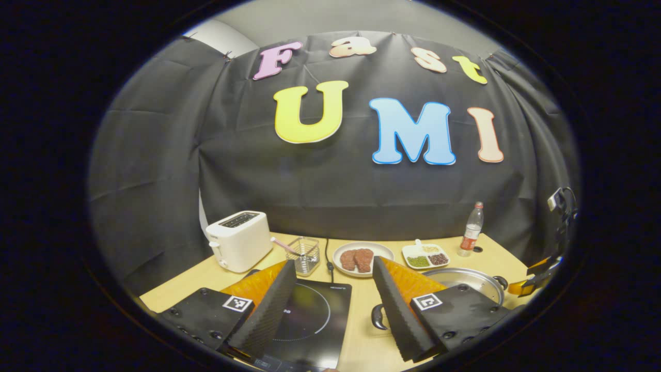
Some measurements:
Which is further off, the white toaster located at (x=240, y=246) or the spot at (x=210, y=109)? Farther: the spot at (x=210, y=109)
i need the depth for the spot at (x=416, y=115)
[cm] 56.7 cm or so.
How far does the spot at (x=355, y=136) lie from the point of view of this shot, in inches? The camera is 24.1 in from the spot at (x=355, y=136).
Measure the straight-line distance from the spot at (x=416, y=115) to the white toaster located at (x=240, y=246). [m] Roughly 0.844 m in a straight line.
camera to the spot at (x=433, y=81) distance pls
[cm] Roughly 52.5 cm.
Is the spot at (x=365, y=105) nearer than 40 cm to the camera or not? no
